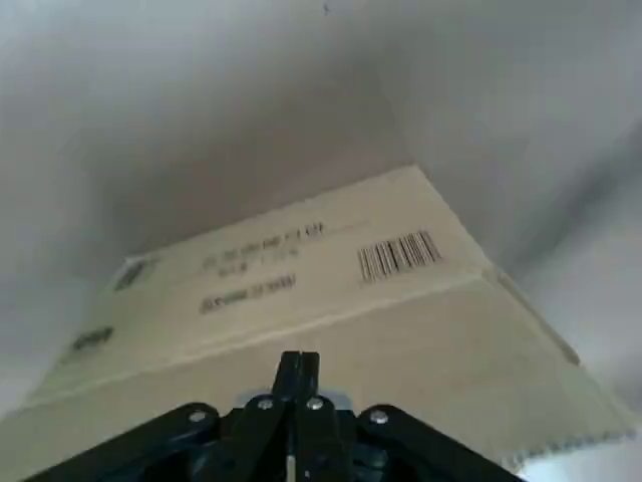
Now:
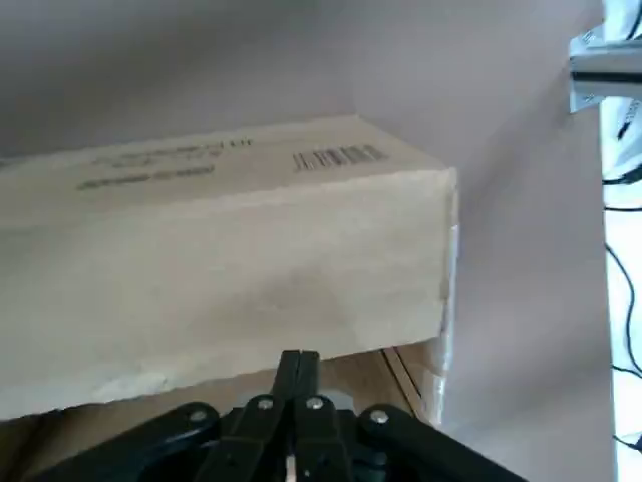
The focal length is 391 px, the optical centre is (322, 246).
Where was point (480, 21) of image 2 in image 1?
[566, 61]
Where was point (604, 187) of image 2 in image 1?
out of view
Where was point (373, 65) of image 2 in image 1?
[452, 117]
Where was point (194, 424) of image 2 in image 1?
on the gripper
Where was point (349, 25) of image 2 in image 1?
[428, 85]
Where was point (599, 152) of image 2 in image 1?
out of view
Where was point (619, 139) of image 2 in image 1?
out of view
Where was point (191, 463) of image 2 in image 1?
on the gripper
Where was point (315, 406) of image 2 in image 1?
on the gripper
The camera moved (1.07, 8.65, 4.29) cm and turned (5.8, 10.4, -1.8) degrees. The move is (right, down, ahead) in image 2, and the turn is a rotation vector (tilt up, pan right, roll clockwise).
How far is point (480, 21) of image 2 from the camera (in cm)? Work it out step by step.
In image 1: (566, 61)
Lens distortion: small
Corrected for the turn = (566, 61) rotated by (-5.8, -10.4, 1.8) degrees = (474, 127)
Shift in y = 127 - 21 = 106 px
Pixels from centre = 127 - 246 = -119 px
Depth = (focal length * move down - pixels from centre * move ahead) / shift = (391 * 8.65 - (-119) * 4.29) / 106 = (3382.15 - (-510.51)) / 106 = 3892.66 / 106 = 36.7 cm
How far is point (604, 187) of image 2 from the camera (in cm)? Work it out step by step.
In image 1: out of view, so can't triangulate
Depth by eye: about 47.4 cm
